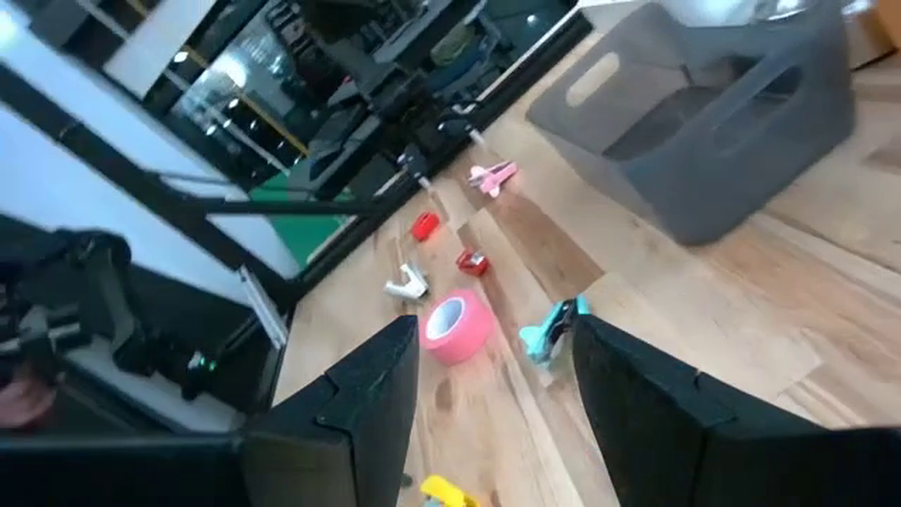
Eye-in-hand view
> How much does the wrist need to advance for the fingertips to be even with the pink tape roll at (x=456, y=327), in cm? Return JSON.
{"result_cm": 21.9}
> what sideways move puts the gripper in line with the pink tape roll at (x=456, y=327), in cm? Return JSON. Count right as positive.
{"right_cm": -1.4}
